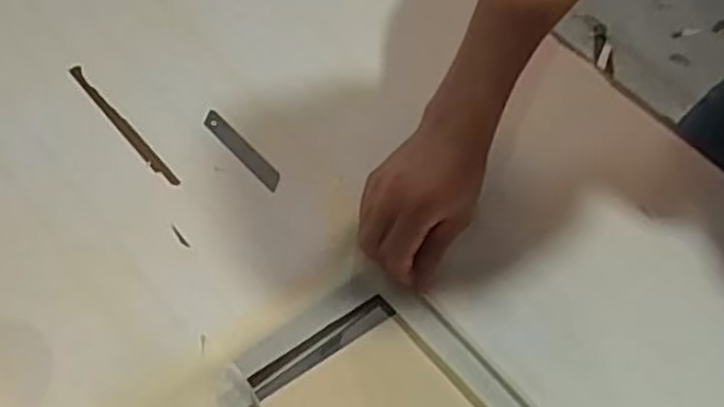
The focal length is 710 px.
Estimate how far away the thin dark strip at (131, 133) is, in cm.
64.7
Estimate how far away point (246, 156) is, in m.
0.634
